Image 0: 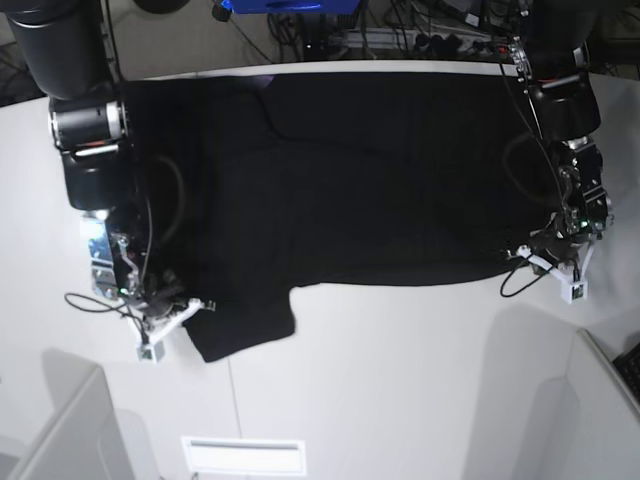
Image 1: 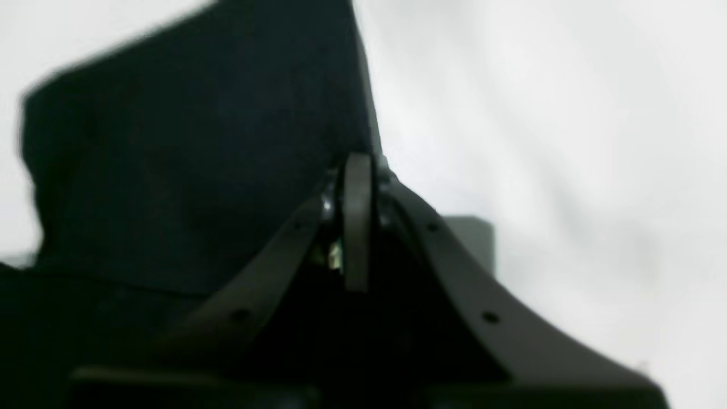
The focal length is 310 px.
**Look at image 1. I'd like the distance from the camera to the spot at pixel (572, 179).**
159 mm.

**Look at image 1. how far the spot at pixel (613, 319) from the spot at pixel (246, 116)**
214 mm.

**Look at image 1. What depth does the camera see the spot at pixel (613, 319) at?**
158 mm.

